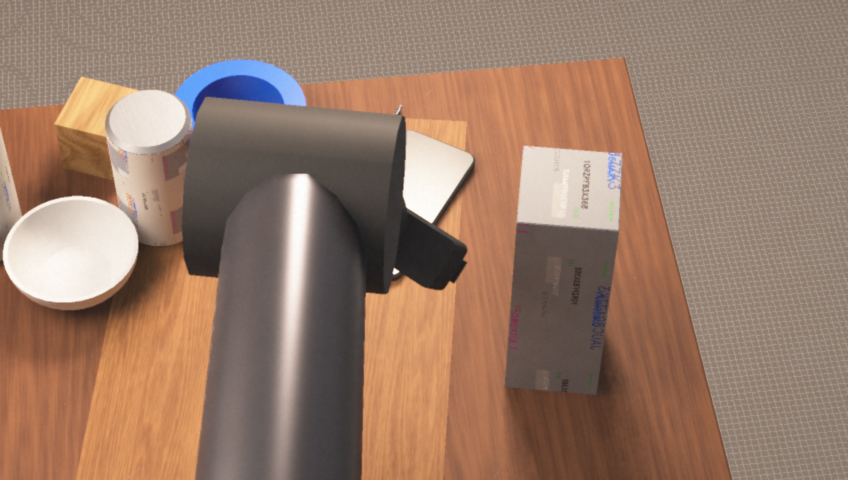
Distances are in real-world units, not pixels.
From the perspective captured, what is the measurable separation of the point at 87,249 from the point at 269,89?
0.203m

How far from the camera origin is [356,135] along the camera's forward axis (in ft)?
3.633

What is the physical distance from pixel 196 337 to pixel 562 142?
35.7 cm

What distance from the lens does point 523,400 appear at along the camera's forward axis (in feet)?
4.833

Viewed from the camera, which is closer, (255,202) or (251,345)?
(251,345)

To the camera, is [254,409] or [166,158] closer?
[254,409]

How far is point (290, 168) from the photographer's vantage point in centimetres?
109.7

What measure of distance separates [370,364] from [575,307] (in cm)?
18.7

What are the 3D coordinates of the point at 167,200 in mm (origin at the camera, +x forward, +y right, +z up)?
(1513, -200, 31)

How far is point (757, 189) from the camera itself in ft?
9.265

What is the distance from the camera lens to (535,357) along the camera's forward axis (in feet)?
4.740

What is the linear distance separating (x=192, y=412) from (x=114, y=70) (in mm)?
1575

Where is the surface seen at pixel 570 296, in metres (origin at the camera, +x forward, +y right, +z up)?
(1.381, 0.104, -0.040)

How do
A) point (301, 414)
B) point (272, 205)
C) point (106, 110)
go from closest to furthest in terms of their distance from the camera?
point (301, 414) → point (272, 205) → point (106, 110)

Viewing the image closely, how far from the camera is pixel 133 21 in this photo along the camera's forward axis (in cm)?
302.4

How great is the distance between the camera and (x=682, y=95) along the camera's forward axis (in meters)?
2.938

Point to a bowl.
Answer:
[71, 252]

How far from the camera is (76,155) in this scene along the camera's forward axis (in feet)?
5.223
